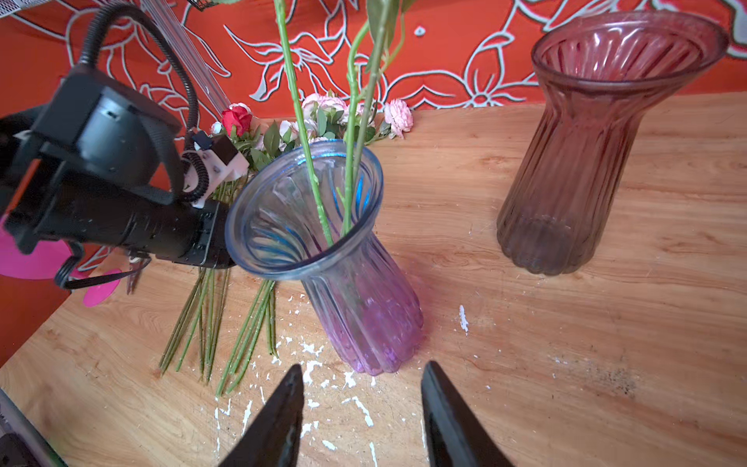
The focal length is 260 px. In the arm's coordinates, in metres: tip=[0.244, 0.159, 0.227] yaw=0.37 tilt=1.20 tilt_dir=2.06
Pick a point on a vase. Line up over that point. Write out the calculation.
Vase: at (359, 290)
Spot straight below the gripper: (430, 437)
Offset right in the image ≈ -0.024 m
Offset up in the image ≈ 0.067 m
Image right, in the arm's axes = (cos(yaw), sin(yaw)) = (cos(0.37), sin(0.37)) = (0.932, 0.362)
Image up, in the arm's axes = (-sin(yaw), cos(yaw)) = (-0.362, 0.932)
Move = offset right * image right + offset up * image up = -0.024 * (0.932, 0.362) + 0.067 * (-0.362, 0.932) = (-0.047, 0.054) m
Goal = tip + move = (0.244, 0.159) + (-0.047, 0.054) = (0.197, 0.213) m
Distance to move = sqrt((-0.047)^2 + 0.054^2) = 0.072 m
Lined up before moving (within 0.02 m)? 0.072 >= 0.02, so no
